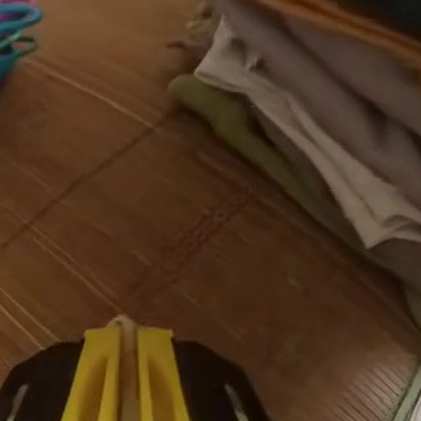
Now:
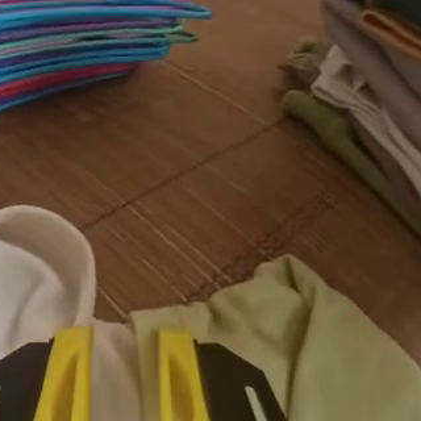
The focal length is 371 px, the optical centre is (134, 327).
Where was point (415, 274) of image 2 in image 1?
[334, 301]
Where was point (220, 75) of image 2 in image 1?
[100, 66]
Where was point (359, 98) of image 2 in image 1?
[256, 78]
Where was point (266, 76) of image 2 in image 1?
[155, 58]
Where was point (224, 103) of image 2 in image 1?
[99, 105]
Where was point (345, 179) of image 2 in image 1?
[247, 183]
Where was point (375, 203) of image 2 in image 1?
[286, 209]
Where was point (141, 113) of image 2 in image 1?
out of view
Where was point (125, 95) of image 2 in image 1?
out of view
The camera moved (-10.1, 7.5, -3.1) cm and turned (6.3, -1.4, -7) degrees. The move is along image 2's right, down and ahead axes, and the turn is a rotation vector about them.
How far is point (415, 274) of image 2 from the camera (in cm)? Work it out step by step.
Same point in image 1: (334, 301)
Lens distortion: too large to triangulate
Depth ≈ 27.9 cm
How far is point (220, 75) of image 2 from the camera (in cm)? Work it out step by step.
Same point in image 1: (100, 66)
Lens distortion: too large to triangulate
Depth ≈ 39.0 cm
